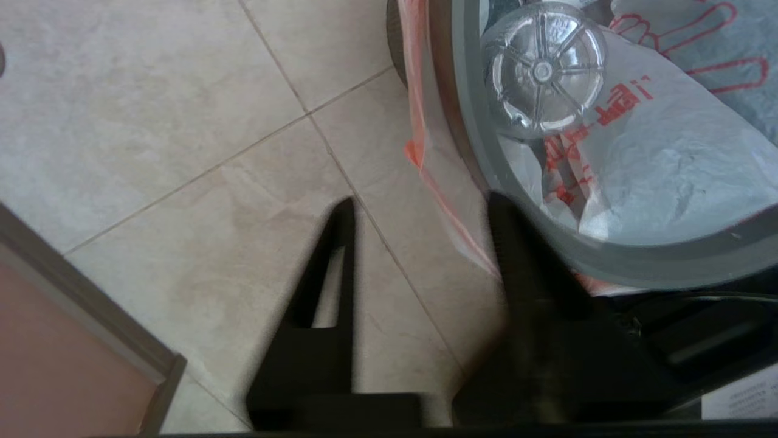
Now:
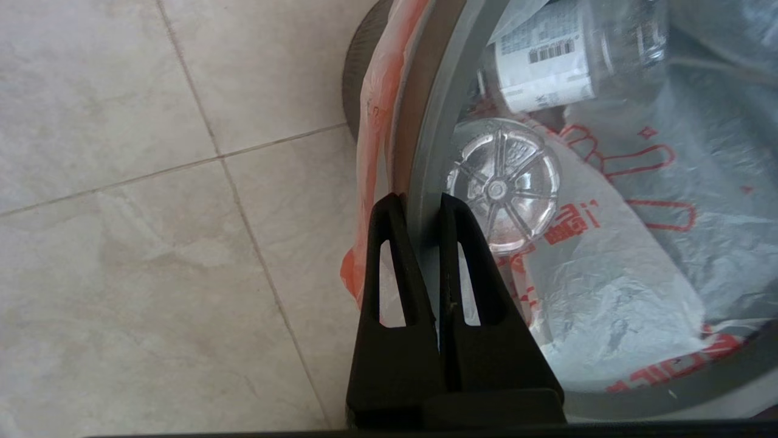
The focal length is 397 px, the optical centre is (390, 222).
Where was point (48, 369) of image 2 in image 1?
[217, 322]
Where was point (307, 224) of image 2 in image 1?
[395, 161]
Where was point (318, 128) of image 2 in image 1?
[386, 66]
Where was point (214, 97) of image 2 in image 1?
[292, 60]
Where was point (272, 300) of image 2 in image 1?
[378, 239]
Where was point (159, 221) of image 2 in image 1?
[271, 182]
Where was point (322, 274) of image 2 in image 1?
[418, 207]
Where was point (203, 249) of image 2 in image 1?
[311, 201]
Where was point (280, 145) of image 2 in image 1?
[356, 90]
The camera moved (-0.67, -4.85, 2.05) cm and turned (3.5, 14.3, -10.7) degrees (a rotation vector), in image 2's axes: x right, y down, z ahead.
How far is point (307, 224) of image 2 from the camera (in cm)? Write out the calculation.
Same point in image 1: (395, 161)
Lens distortion: small
Corrected for the turn = (395, 161) rotated by (-3.5, -14.3, 10.7) degrees = (304, 177)
Disparity in y = 177 − 224 = -47 px
Pixels from centre = 177 − 222 = -45 px
Depth = (focal length × move down − pixels from centre × move ahead) / disparity = (397 × (-4.85) − (-45) × 2.05) / (-47) = (-1925.45 − (-92.25)) / (-47) = -1833.2 / (-47) = 39.0 cm
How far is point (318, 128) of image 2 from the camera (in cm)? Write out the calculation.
Same point in image 1: (386, 66)
Lens distortion: small
Corrected for the turn = (386, 66) rotated by (-3.5, -14.3, 10.7) degrees = (314, 83)
Disparity in y = 83 − 128 = -45 px
Pixels from centre = 83 − 222 = -139 px
Depth = (focal length × move down − pixels from centre × move ahead) / disparity = (397 × (-4.85) − (-139) × 2.05) / (-45) = (-1925.45 − (-284.95)) / (-45) = -1640.5 / (-45) = 36.5 cm
